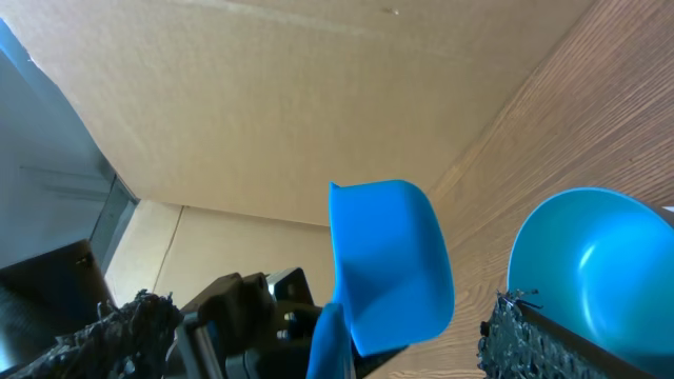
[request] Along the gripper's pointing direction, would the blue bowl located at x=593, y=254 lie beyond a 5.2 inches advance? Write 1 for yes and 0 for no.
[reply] 1
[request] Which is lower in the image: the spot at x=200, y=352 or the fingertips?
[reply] The spot at x=200, y=352 is lower in the image.
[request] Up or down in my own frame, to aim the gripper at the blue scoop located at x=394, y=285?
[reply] Shift down.
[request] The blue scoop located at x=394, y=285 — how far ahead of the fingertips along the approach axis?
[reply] Roughly 1.5 inches.
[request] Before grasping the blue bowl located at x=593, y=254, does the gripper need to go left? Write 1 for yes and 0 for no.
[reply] 0
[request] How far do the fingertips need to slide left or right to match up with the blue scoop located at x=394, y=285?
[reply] 1.0 inches right, approximately.
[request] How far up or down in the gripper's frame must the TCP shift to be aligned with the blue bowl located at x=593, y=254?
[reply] It's 4.3 inches down in the gripper's frame.
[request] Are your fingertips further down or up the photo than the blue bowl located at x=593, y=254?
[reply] In the photo, the fingertips appear further down.
